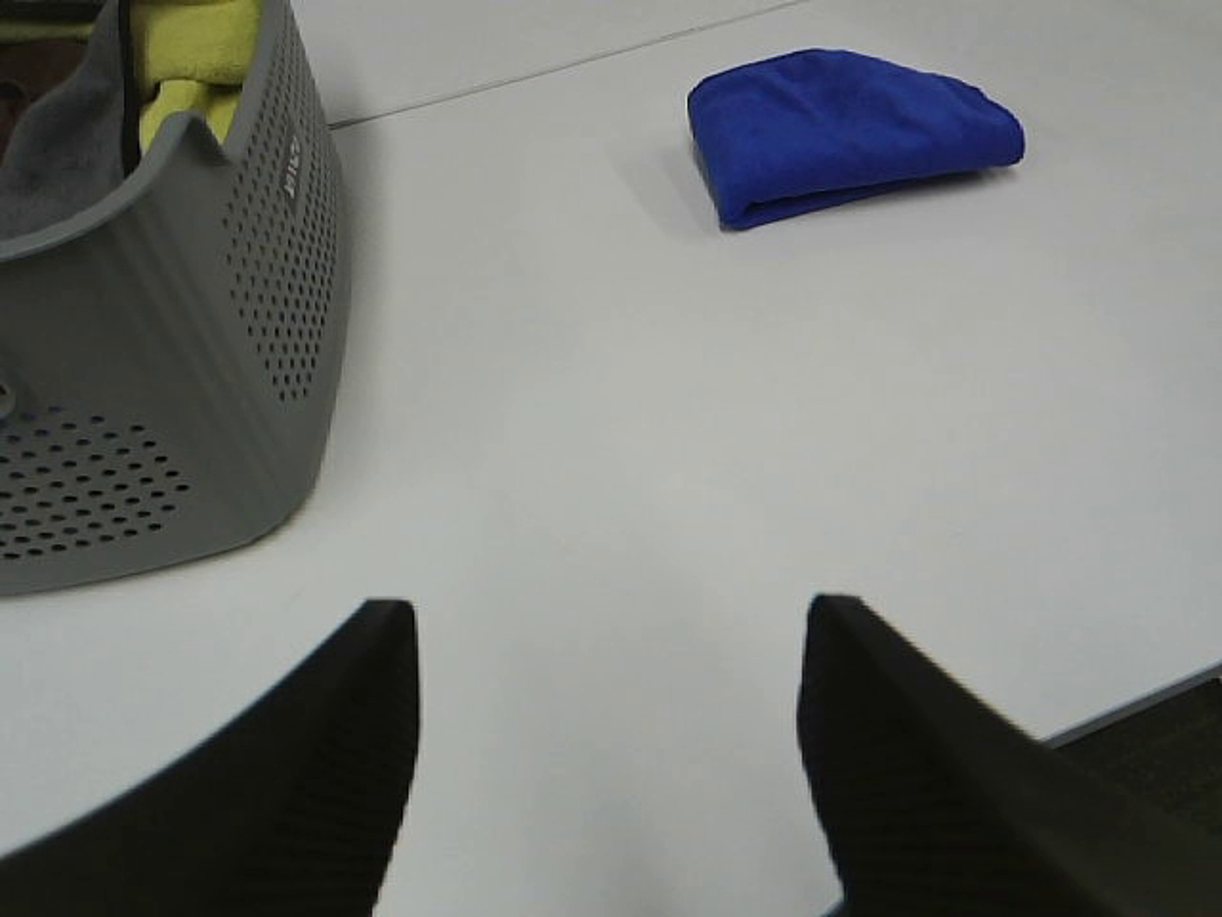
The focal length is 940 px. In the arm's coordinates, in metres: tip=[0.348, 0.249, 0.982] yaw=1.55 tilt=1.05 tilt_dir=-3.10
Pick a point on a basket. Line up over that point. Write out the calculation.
Basket: pixel (172, 365)
Where the gripper would land: below the image
Offset right in the image ≈ -0.174 m
Offset up in the image ≈ 0.186 m
Image right, in the arm's axes = (cos(yaw), sin(yaw)) = (cos(1.55), sin(1.55)) = (0.021, 1.000)
Image up, in the arm's axes = (-sin(yaw), cos(yaw)) = (-1.000, 0.021)
Move = offset right × image right + offset up × image up = -0.174 × (0.021, 1.000) + 0.186 × (-1.000, 0.021) = (-0.190, -0.170) m
New position = tip + move = (0.348, 0.249) + (-0.190, -0.170) = (0.158, 0.079) m
Length of the move = √((-0.190)² + (-0.170)²) = 0.255 m
Lined up before the move (within 0.02 m)? 0.255 ≥ 0.02, so no
